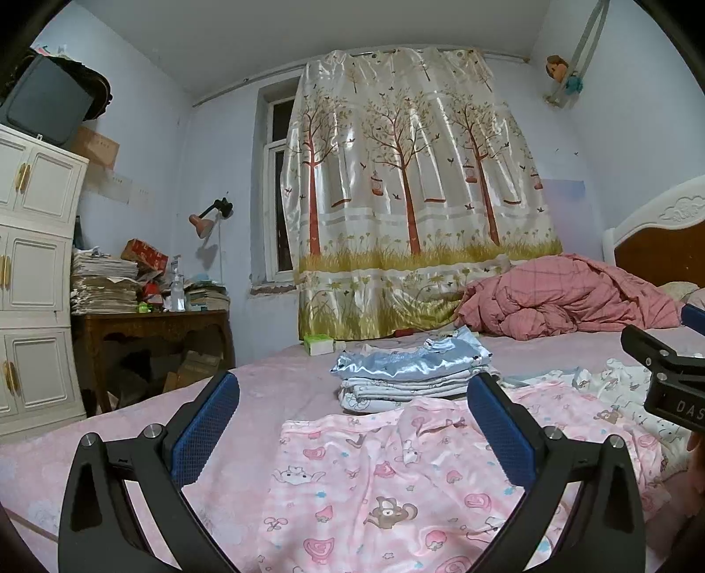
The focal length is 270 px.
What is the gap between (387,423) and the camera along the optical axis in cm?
34.7

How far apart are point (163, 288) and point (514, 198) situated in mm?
1933

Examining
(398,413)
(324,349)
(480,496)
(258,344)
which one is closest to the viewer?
(480,496)

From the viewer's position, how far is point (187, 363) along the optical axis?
1.052 meters

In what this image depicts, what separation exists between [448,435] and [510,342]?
674 millimetres

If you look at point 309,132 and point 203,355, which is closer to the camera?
point 203,355

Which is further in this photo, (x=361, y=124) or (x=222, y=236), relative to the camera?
(x=222, y=236)

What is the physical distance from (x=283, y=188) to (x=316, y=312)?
76.4 centimetres

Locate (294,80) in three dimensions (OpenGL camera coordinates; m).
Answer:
(-0.434, 1.627, -1.557)

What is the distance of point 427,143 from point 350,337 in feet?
3.634

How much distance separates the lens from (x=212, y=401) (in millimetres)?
82

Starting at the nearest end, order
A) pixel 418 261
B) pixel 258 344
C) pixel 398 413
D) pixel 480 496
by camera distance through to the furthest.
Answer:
pixel 480 496
pixel 398 413
pixel 418 261
pixel 258 344

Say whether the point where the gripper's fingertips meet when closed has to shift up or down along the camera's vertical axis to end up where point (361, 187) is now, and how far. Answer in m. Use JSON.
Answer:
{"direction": "up", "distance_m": 0.565}

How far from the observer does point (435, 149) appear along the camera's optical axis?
1264mm

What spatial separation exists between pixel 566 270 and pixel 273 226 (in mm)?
1637

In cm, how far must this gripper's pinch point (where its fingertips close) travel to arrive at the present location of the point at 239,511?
20.5

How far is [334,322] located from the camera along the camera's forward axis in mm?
1225

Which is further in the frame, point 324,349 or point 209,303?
point 209,303

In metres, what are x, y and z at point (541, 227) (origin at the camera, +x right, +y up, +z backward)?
(1.048, 0.369, -1.188)

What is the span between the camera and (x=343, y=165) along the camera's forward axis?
1.266 metres

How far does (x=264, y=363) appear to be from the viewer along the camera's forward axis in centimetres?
91.9

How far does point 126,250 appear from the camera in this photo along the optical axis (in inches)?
44.09

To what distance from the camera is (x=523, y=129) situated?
1.233 meters

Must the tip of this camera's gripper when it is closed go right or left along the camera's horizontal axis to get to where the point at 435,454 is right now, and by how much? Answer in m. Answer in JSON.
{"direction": "right", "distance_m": 0.098}

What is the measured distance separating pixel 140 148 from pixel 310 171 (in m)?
1.272

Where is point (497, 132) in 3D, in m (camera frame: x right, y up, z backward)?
(0.896, 0.986, -1.257)

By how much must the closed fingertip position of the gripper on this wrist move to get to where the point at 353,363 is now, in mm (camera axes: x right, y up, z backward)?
(5, -91, -353)
